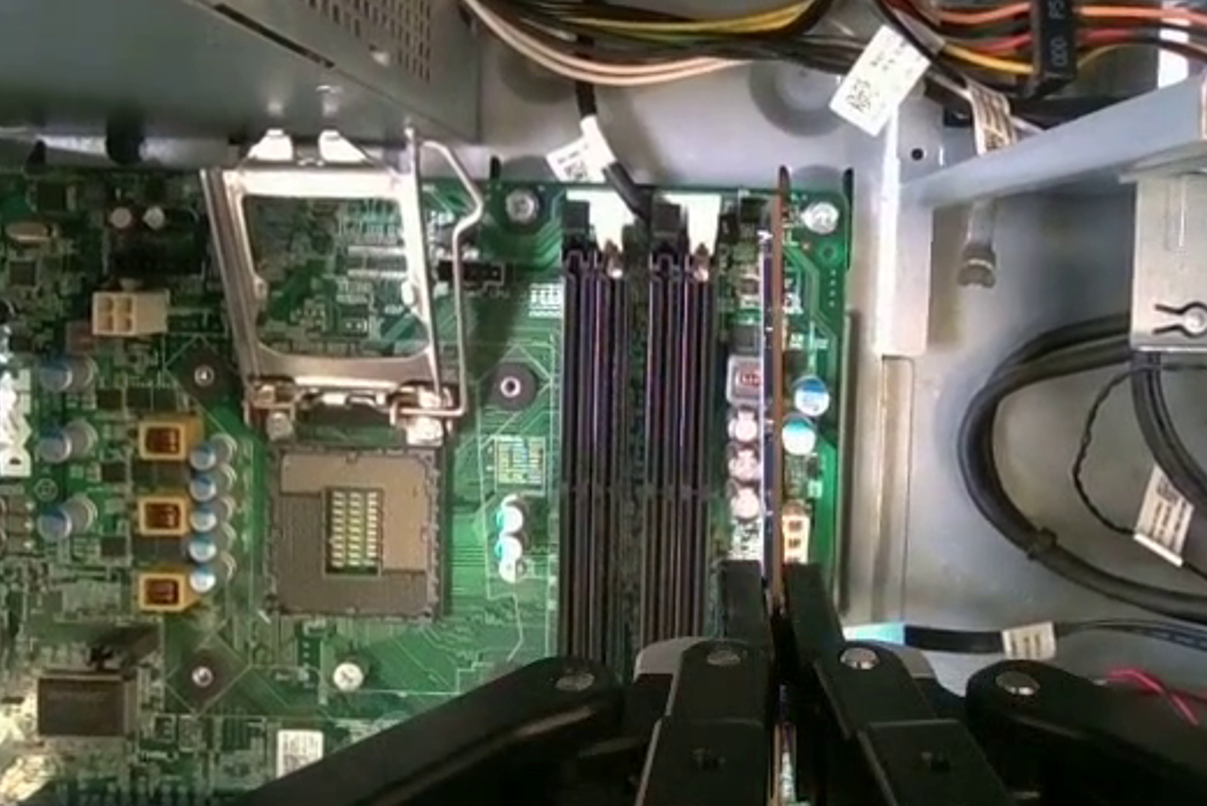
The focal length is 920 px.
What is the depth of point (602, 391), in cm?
21.8
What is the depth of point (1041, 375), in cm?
22.9
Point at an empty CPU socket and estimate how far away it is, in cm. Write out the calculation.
Pixel: (349, 542)
Edge pixels: (272, 533), (435, 533)
Size in the image = 435 - 272 = 163 px
Real size ~ 4.0 cm
Depth = focal length * real size / size in the image = 920 * 4.0 / 163 = 22.6 cm
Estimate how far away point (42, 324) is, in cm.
22.2
